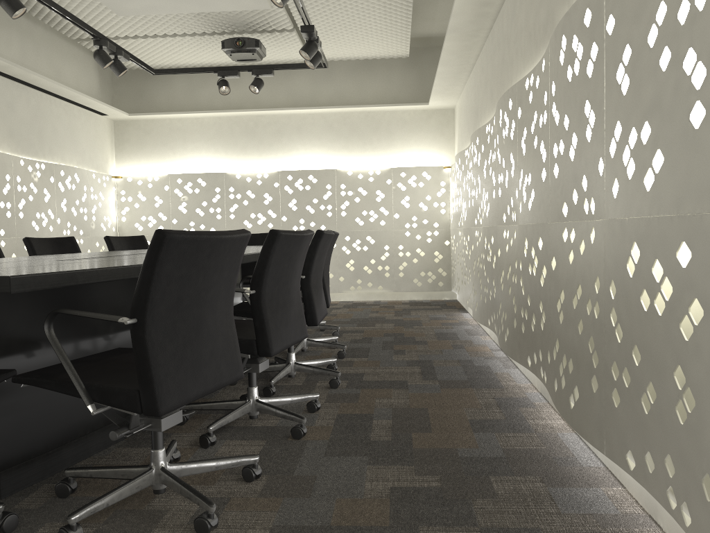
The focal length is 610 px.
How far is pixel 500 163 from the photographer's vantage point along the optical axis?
129 inches

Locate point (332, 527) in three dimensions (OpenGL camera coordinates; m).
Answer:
(-0.06, -0.65, -1.55)

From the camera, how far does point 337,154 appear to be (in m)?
6.59

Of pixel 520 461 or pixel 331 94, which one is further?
pixel 331 94

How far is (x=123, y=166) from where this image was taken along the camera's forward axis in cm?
676

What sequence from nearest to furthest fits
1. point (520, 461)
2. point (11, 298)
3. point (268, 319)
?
point (11, 298)
point (520, 461)
point (268, 319)

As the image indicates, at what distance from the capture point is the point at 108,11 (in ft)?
15.6

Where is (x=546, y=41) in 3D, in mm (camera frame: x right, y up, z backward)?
(793, 932, -2554)

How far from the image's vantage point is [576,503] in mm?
1646

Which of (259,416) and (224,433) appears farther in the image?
(259,416)

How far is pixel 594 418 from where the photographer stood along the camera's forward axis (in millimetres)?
1766

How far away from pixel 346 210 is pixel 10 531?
16.9 feet

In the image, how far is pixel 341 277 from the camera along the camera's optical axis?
6661 millimetres

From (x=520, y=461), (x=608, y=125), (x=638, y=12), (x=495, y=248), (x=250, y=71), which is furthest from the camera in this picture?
(x=250, y=71)

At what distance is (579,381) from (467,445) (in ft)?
1.50

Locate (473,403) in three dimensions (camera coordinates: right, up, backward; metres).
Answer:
(0.50, -0.58, -2.62)

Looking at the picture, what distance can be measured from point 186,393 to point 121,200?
220 inches

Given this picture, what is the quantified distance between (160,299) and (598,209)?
3.99 ft

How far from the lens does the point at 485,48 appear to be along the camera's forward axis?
4.22 metres

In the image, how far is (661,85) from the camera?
4.24 feet

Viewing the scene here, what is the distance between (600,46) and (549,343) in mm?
1093

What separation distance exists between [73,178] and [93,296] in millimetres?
4128

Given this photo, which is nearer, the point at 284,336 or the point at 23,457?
the point at 23,457
